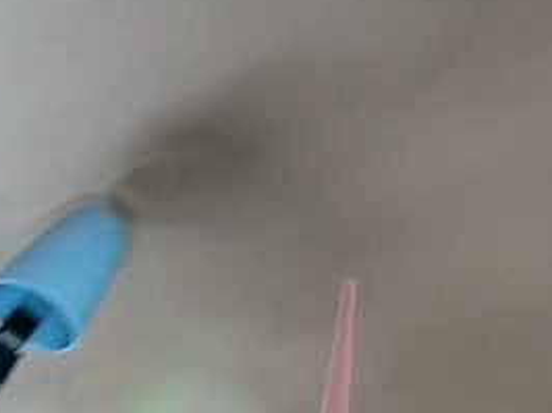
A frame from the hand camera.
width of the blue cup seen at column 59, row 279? 6.8 cm
